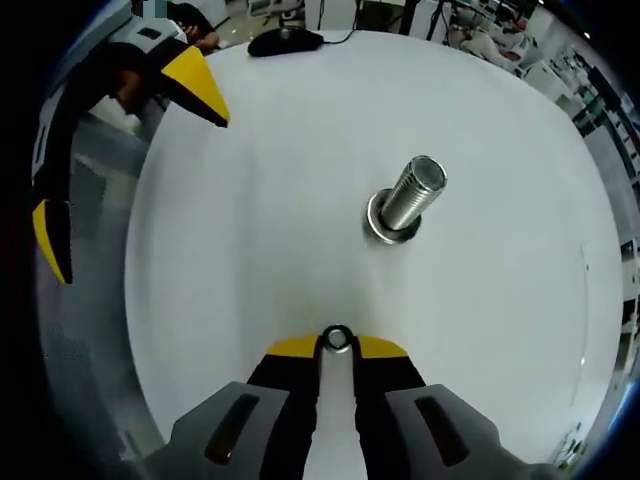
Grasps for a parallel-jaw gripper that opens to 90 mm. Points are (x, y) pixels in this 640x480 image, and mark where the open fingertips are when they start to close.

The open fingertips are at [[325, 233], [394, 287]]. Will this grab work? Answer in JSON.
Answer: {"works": false, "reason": "misses"}

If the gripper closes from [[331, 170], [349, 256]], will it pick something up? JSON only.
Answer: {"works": false, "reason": "misses"}

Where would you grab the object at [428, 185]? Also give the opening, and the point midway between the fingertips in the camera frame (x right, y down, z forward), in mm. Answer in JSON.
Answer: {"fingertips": [[372, 180], [434, 229]], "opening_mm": 41, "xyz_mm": [40, -21, 104]}

